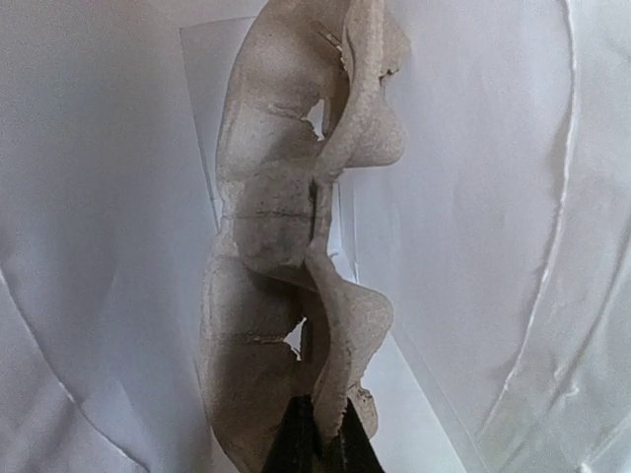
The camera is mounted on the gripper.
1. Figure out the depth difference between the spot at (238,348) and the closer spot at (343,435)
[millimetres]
37 millimeters
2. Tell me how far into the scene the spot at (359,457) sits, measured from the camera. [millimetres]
61 millimeters
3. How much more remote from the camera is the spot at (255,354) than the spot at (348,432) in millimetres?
37 millimeters
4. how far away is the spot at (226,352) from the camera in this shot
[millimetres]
106 millimeters
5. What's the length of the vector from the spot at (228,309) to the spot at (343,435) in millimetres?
56 millimeters
